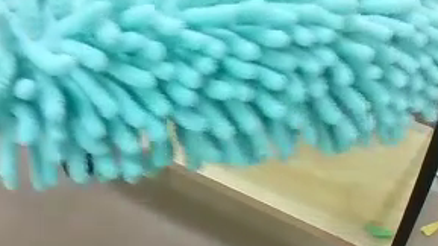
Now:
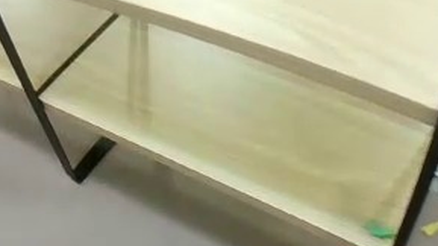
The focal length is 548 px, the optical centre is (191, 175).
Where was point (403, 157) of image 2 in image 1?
[403, 158]
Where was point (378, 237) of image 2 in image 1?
[376, 237]
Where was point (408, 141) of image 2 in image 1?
[408, 143]
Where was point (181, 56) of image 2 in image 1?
hidden
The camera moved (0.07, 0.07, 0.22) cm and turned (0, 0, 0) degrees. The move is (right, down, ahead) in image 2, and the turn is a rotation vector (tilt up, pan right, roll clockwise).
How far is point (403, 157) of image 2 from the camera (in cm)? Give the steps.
In image 1: (403, 158)
Lens distortion: too large to triangulate
Depth ≈ 48.3 cm
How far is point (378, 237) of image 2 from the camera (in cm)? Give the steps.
In image 1: (376, 237)
Lens distortion: too large to triangulate
Depth ≈ 43.9 cm
